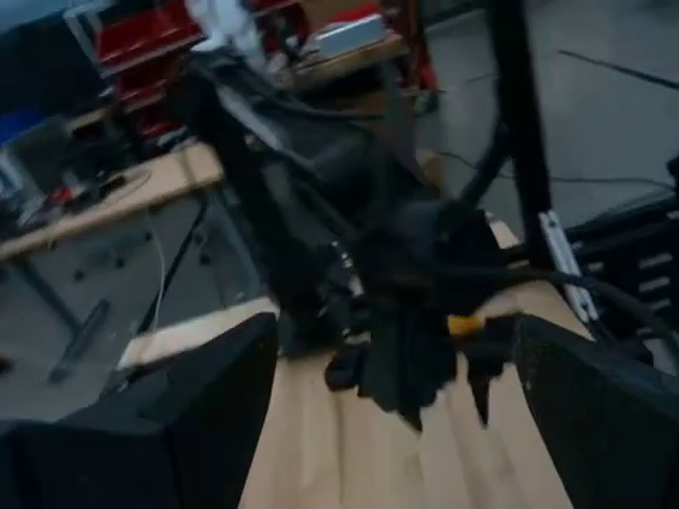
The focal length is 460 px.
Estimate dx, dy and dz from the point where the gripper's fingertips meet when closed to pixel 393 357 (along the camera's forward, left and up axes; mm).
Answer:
(227, -25, -56)

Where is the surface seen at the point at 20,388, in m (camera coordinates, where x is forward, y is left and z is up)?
(2.533, 1.722, -0.724)

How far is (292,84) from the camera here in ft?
6.798

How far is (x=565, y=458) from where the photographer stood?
8.4 centimetres

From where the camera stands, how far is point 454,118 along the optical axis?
383.4 centimetres

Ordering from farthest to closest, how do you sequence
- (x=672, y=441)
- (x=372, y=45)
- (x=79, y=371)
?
1. (x=79, y=371)
2. (x=372, y=45)
3. (x=672, y=441)

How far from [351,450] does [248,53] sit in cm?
195.1

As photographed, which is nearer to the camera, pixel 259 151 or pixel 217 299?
pixel 259 151

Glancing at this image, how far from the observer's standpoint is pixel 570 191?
7.672 ft

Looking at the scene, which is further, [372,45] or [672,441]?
[372,45]

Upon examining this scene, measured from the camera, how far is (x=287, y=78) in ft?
6.773

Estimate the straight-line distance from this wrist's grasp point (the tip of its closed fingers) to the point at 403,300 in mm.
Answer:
232

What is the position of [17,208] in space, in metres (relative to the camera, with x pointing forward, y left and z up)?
(2.357, 1.609, 0.230)

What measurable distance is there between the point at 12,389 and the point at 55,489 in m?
3.144

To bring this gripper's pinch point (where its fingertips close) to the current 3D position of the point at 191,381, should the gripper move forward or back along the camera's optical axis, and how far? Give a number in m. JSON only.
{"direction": "back", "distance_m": 0.038}

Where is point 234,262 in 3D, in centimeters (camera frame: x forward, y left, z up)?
(288.2, 65.0, -4.9)

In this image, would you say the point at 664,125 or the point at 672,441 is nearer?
the point at 672,441

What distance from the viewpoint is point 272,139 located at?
367mm

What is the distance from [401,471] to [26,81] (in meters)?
4.659

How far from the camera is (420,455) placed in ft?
1.649

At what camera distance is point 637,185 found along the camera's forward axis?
2178 millimetres

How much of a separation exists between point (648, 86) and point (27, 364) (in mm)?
4376

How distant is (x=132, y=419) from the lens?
6.0 cm

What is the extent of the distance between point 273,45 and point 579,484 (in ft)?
8.174

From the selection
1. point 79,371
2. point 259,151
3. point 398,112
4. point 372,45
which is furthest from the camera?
point 79,371

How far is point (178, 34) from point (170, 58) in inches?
7.80

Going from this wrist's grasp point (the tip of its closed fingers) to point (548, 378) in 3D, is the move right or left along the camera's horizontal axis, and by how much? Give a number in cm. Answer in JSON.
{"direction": "right", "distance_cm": 2.6}
